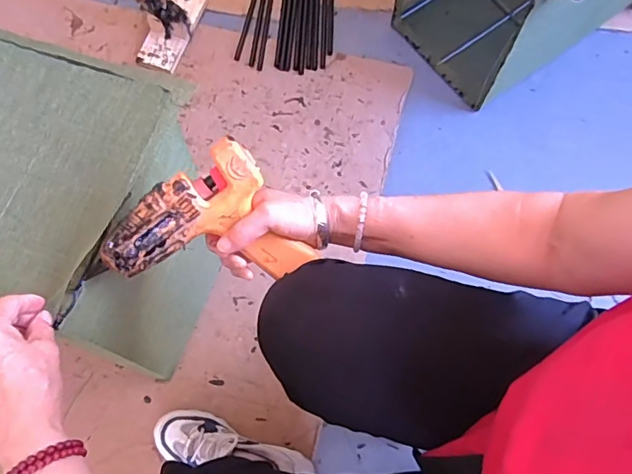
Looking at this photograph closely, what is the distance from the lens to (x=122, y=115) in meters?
0.512

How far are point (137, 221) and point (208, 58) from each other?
0.706 meters

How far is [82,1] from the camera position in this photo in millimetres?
1090

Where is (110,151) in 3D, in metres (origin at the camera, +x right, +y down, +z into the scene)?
(-0.203, -0.082, 0.491)

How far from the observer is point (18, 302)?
0.381 metres

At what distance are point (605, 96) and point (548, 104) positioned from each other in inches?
4.38

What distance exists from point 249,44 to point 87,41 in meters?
0.338

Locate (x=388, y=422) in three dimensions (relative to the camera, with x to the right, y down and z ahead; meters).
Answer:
(0.065, 0.168, 0.440)

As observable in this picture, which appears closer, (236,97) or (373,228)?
(373,228)

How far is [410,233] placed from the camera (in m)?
0.463

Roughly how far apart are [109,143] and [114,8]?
29.01 inches

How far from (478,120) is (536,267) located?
632 mm

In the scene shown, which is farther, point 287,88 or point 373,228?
point 287,88

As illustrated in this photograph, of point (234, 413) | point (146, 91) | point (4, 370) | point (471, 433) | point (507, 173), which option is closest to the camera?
point (4, 370)

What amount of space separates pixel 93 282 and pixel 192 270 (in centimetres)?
30.1

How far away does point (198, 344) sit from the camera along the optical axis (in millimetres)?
837

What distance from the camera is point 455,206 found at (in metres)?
0.455

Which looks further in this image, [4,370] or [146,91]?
[146,91]

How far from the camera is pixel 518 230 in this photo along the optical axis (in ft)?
1.438

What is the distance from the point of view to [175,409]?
0.785 meters

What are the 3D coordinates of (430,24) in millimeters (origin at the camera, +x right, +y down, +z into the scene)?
(230, -426, 1078)

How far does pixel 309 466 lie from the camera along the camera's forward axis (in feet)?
2.414

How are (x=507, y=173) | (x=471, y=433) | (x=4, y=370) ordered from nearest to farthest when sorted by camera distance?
(x=4, y=370) → (x=471, y=433) → (x=507, y=173)
